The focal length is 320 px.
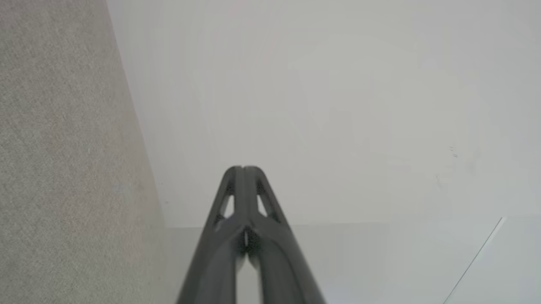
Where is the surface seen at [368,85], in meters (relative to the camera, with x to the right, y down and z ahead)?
(0.171, -0.119, 0.561)

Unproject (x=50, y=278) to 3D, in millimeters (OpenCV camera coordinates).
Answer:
(-159, 92, 221)

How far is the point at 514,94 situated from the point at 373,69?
0.840ft

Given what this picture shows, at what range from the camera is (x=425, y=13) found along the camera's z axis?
18.54 inches

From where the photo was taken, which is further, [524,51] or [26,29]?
[524,51]

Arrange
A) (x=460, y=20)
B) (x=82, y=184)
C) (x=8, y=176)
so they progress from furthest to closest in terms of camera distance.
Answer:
(x=460, y=20) → (x=82, y=184) → (x=8, y=176)

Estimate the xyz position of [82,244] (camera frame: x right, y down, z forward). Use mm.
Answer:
(-160, 79, 263)

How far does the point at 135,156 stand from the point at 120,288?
15.6 centimetres

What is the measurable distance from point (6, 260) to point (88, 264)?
0.100m

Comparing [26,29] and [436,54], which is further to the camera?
[436,54]

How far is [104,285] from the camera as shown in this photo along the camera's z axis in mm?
308

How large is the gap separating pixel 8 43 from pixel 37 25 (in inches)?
1.42

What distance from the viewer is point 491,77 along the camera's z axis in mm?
540

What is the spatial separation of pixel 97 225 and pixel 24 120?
0.135m

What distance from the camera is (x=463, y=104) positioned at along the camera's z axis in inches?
22.76

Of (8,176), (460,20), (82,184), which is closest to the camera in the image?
(8,176)

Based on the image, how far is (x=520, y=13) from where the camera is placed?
47.5 centimetres

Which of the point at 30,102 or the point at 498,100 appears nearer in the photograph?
the point at 30,102

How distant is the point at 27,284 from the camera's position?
0.196 metres

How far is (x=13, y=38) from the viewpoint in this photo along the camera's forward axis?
0.178 meters

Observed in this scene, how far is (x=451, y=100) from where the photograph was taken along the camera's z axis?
0.571 m

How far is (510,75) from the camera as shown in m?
0.538

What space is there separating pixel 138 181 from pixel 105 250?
0.121m
